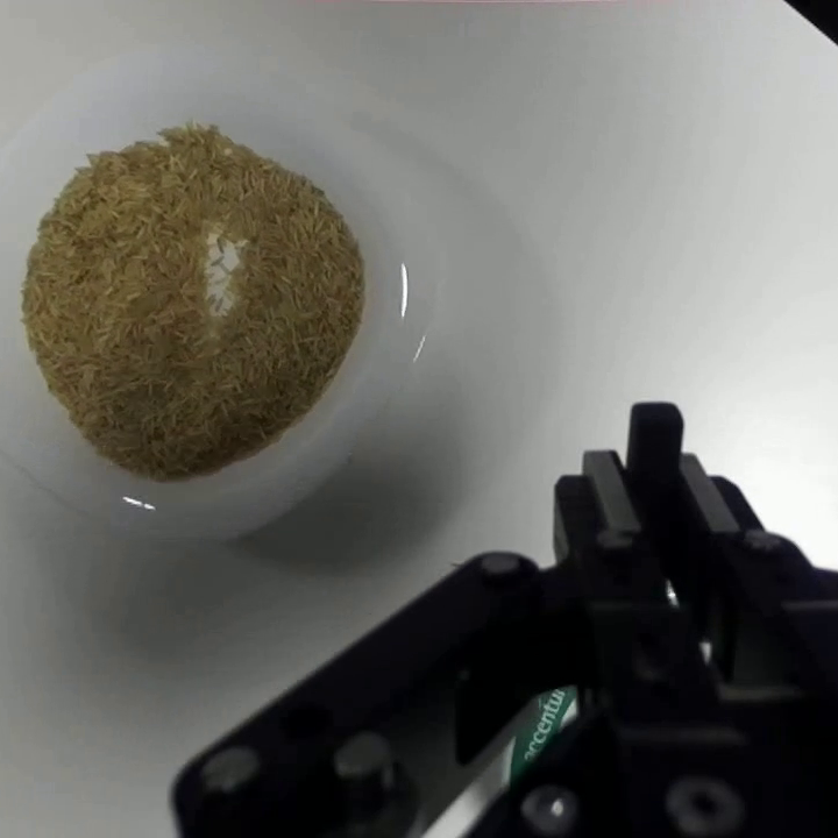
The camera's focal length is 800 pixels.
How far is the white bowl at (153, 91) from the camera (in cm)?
36.5
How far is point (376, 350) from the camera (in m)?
0.38
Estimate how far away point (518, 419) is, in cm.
39.0
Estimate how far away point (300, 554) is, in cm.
38.6
